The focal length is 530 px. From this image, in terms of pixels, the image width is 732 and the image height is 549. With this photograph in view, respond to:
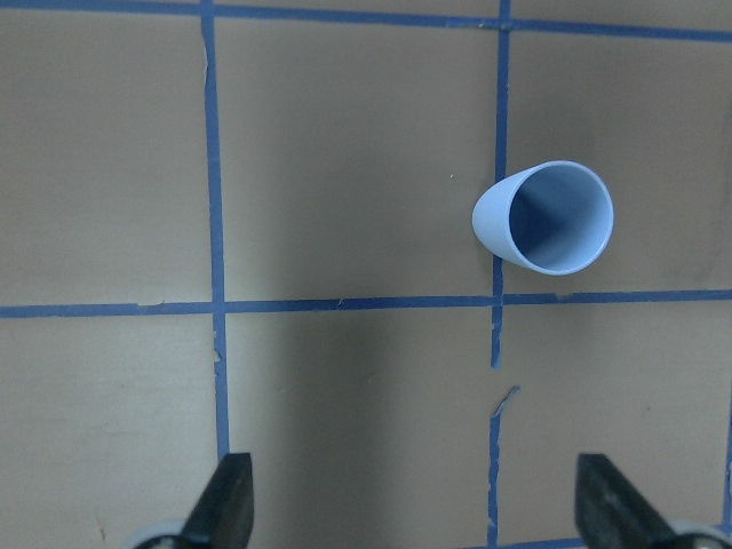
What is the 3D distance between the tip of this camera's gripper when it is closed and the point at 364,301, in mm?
299

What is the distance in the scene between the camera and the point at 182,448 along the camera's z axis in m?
0.449

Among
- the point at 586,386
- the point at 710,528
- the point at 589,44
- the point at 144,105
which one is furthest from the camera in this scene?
the point at 710,528

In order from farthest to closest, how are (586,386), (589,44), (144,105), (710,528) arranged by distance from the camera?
(710,528) > (586,386) > (589,44) > (144,105)

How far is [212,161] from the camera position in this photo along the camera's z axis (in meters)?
0.429

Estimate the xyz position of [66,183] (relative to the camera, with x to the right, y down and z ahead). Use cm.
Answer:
(-23.7, -7.3, 41.5)

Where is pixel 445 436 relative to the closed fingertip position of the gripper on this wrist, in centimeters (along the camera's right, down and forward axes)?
(5.6, 8.7, 31.8)

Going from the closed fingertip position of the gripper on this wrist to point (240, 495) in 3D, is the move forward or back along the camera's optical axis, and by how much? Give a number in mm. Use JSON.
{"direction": "back", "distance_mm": 27}

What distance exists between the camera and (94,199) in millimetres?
419

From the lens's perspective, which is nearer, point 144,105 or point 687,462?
point 144,105

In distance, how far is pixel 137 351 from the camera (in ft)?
1.430

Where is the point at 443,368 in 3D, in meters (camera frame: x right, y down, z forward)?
(0.066, 0.082, 0.472)

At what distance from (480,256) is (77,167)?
0.338 metres

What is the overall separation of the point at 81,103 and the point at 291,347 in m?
0.253

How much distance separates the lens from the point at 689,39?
0.471 metres

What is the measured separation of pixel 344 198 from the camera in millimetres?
445

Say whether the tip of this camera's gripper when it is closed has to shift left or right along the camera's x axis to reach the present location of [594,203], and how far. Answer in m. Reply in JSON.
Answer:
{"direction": "right", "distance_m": 0.149}

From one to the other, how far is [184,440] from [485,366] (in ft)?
0.880

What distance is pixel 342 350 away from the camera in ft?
1.503

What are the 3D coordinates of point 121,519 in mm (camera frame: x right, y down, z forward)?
(-209, 206, 448)

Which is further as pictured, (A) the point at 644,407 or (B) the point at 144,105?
(A) the point at 644,407

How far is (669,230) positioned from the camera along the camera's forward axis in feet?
1.599

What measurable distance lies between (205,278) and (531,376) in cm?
30.0

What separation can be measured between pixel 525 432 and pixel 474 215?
207 mm

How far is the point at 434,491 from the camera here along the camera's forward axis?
0.482 metres

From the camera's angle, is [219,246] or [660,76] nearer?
[219,246]

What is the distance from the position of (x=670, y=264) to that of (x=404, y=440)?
295 mm
